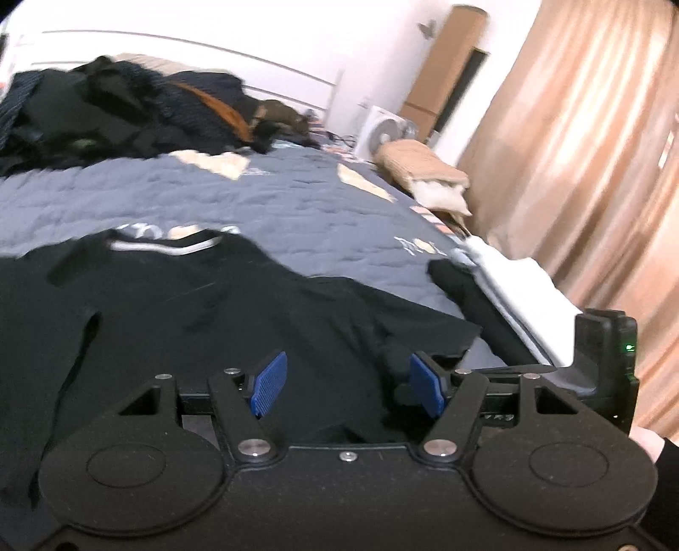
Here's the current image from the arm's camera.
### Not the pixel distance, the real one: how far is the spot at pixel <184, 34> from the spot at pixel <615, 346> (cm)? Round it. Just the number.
173

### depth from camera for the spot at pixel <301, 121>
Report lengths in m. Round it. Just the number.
1.23

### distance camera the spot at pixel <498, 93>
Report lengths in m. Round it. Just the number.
1.41

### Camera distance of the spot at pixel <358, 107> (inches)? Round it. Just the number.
71

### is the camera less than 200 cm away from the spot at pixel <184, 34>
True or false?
true

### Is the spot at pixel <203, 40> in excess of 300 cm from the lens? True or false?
false

